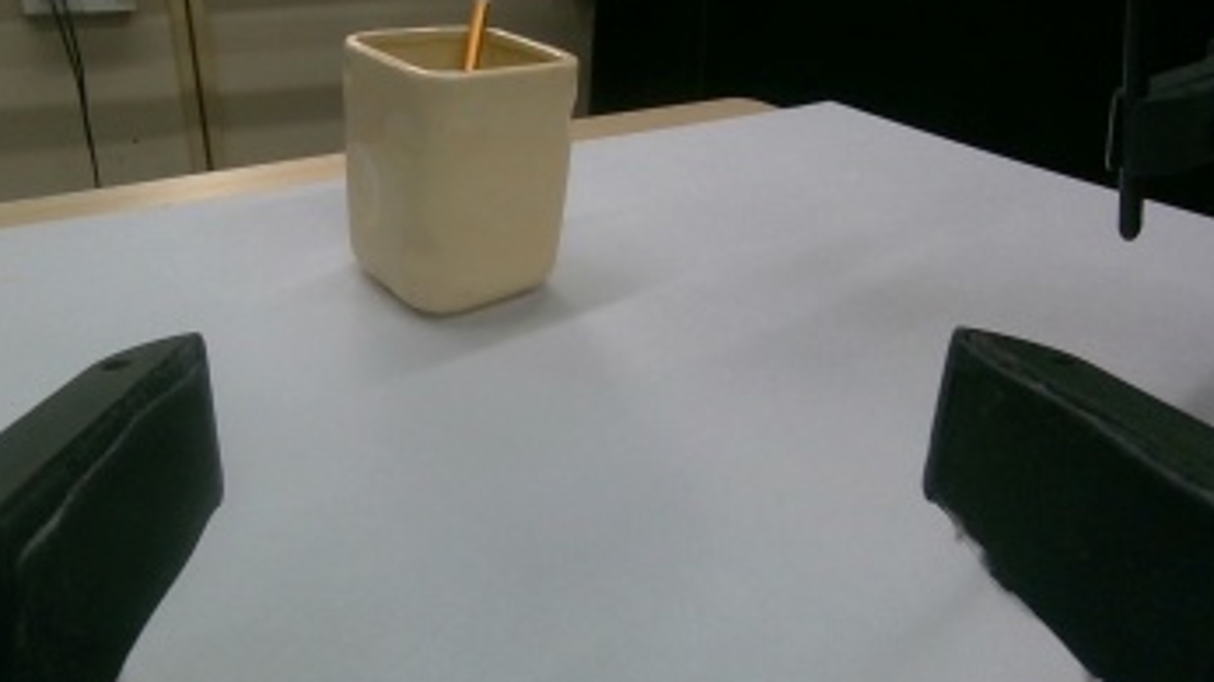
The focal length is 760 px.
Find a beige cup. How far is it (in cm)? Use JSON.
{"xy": [456, 134], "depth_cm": 29.3}
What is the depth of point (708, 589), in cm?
22.2
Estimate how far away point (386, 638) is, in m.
0.201
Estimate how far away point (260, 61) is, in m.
1.483
